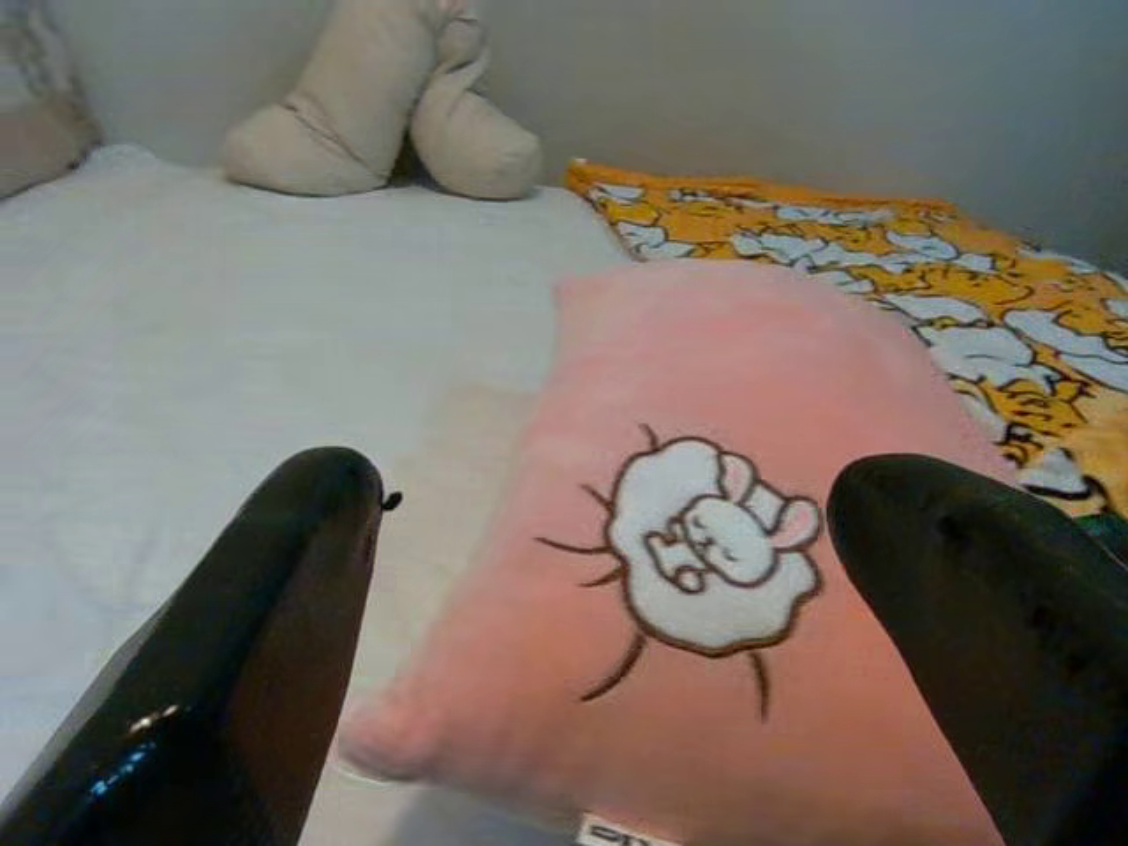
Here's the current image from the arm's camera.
the sheep near (705, 549) width estimate: 2.7 inches.
